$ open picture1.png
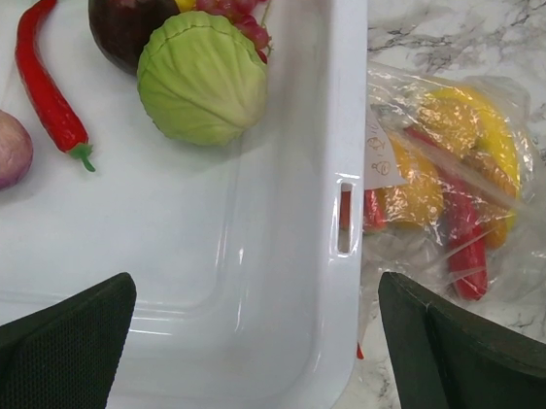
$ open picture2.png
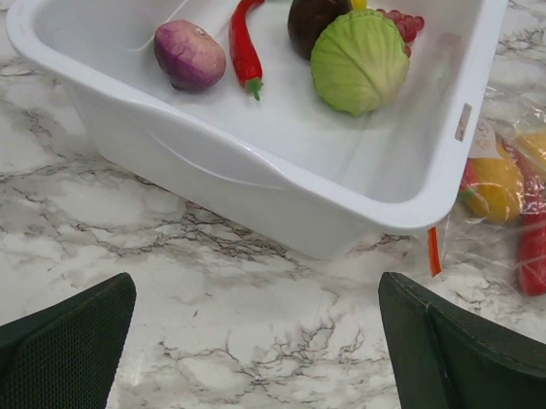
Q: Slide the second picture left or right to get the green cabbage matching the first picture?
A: Left.
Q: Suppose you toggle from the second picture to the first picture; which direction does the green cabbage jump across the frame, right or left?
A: Left.
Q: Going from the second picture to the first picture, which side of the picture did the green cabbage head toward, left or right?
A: Left.
